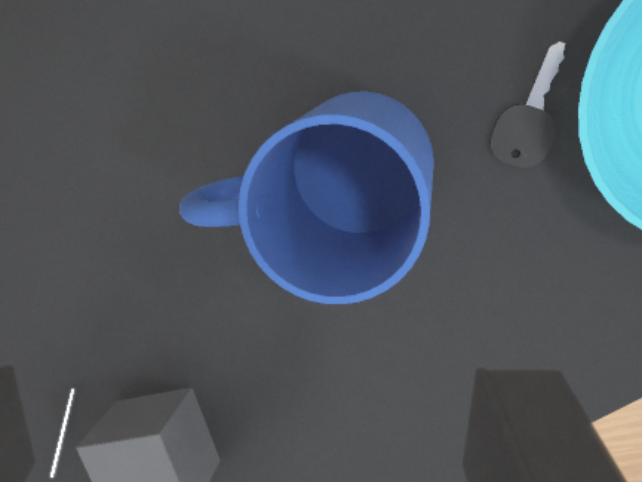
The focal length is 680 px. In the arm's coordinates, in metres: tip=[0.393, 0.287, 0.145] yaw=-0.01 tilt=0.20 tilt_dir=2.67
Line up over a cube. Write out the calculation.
Cube: at (150, 457)
Where the gripper would land: (373, 164)
Offset right in the image ~ -0.106 m
Offset up in the image ~ -0.145 m
Image right, in the arm's axes = (cos(yaw), sin(yaw)) = (cos(-0.01), sin(-0.01)) = (1.000, -0.010)
Image up, in the arm's axes = (-sin(yaw), cos(yaw)) = (0.010, 1.000)
Move = offset right * image right + offset up * image up = -0.106 * (1.000, -0.010) + (-0.145) * (0.010, 1.000) = (-0.107, -0.144) m
New position = tip + move = (0.393, 0.287) + (-0.107, -0.144) = (0.286, 0.143) m
Length of the move = sqrt((-0.107)**2 + (-0.144)**2) = 0.179 m
Already lined up (within 0.02 m)? 0.179 >= 0.02, so no
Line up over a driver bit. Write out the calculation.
Driver bit: at (63, 432)
Where the gripper would land: (373, 164)
Offset right in the image ~ -0.185 m
Offset up in the image ~ -0.169 m
Image right, in the arm's axes = (cos(yaw), sin(yaw)) = (cos(-0.01), sin(-0.01)) = (1.000, -0.010)
Image up, in the arm's axes = (-sin(yaw), cos(yaw)) = (0.010, 1.000)
Move = offset right * image right + offset up * image up = -0.185 * (1.000, -0.010) + (-0.169) * (0.010, 1.000) = (-0.187, -0.167) m
New position = tip + move = (0.393, 0.287) + (-0.187, -0.167) = (0.206, 0.120) m
Length of the move = sqrt((-0.187)**2 + (-0.167)**2) = 0.251 m
Already lined up (within 0.02 m)? 0.251 >= 0.02, so no
